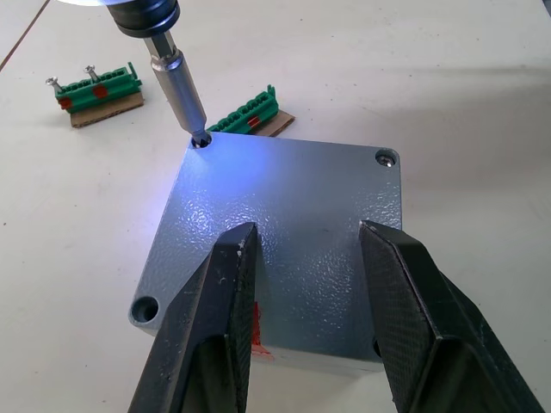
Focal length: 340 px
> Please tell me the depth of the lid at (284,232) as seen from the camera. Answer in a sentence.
I'd say 10.5cm.
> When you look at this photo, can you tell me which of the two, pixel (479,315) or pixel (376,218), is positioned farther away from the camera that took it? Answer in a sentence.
Pixel (376,218) is the farther one.
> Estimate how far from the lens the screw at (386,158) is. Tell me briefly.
Approximately 12.1cm.
